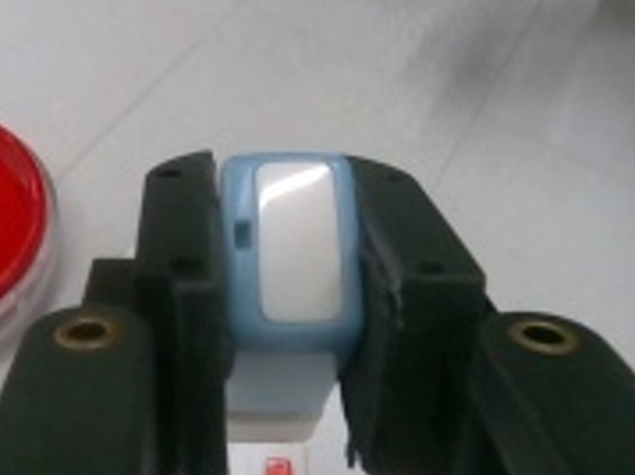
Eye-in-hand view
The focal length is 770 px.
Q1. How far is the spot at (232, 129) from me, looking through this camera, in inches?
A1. Roughly 9.4 in

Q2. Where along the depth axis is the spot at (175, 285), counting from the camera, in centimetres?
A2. Roughly 8.1 cm

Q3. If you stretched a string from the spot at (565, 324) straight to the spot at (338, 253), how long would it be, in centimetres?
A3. Roughly 2.8 cm

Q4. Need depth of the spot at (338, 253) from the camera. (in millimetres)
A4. Roughly 98 mm

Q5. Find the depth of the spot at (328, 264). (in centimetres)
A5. Roughly 9.8 cm

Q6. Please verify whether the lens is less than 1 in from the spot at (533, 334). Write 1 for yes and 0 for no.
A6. 0

